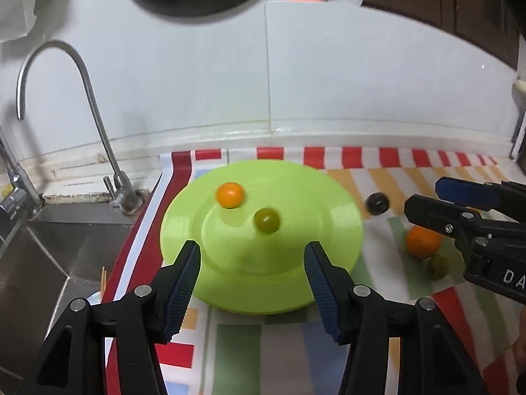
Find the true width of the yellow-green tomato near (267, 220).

0.028 meters

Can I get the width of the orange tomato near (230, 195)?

0.036 meters

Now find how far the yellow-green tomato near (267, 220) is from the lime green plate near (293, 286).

0.075 meters

